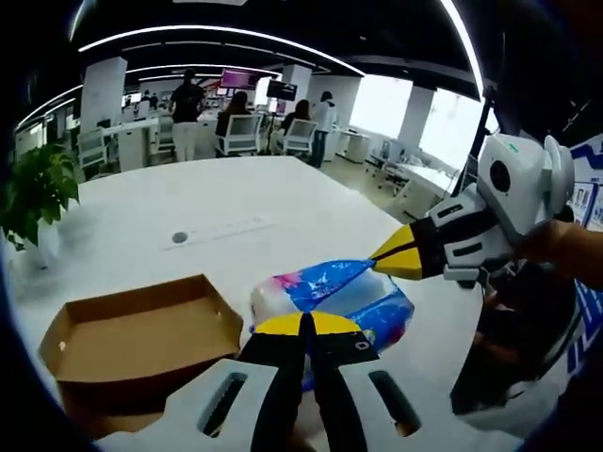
**Which is farther out, the small round port at [179, 237] or the round white table at [236, 217]?**
The round white table.

**Which is farther out, the point at [433, 79] or the point at [466, 299]?**
The point at [433, 79].

**Which is farther out, the point at [450, 316] or the point at [213, 138]?**
The point at [213, 138].

**Which is farther out, the point at [435, 295] or the point at [169, 207]?**
The point at [169, 207].

**Using depth, how far is the round white table at [236, 217] from the small round port at [179, 237] (inches)? No need to be exact.**
About 7 inches.

**What distance separates the point at [202, 290] from the camera (inches)? No need to be exact.**
About 11 inches.

